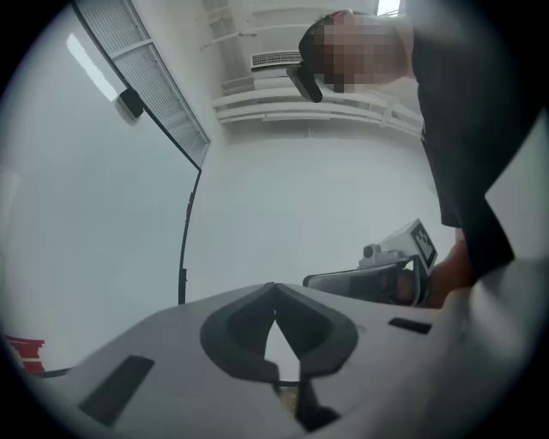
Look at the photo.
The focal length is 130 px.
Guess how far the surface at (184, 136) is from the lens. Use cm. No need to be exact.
90 cm
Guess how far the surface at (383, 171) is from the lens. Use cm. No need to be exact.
125 cm
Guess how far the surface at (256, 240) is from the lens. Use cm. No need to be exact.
114 cm
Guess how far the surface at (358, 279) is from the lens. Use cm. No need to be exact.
11 cm
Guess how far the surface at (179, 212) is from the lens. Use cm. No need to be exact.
57 cm
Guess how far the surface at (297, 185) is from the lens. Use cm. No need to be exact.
128 cm
